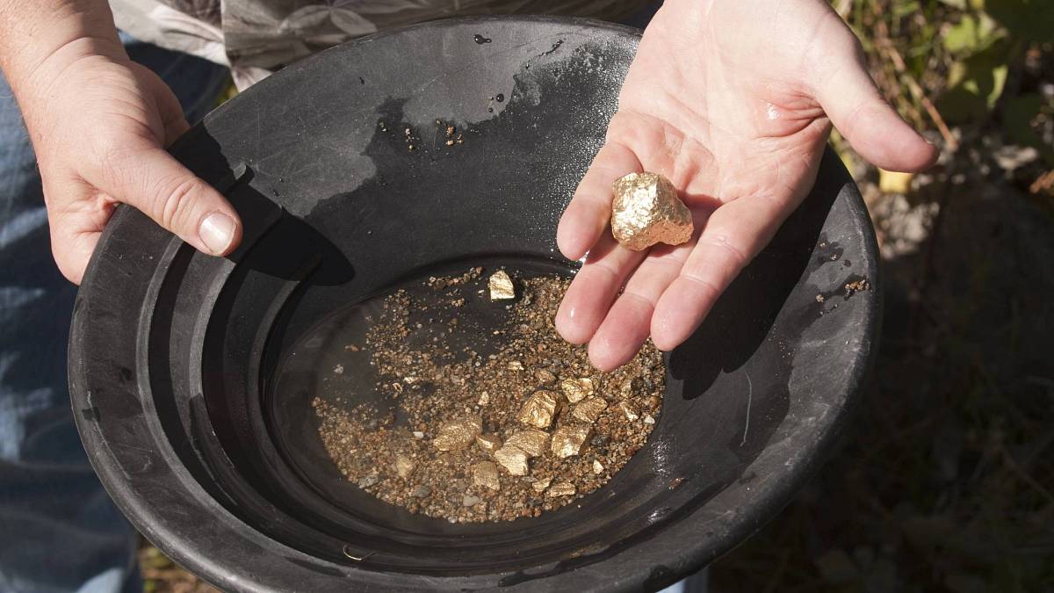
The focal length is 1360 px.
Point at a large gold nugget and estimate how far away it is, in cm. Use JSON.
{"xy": [648, 213], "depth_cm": 53.2}
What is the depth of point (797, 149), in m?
0.55
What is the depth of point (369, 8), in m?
0.61
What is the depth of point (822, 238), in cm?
53.4
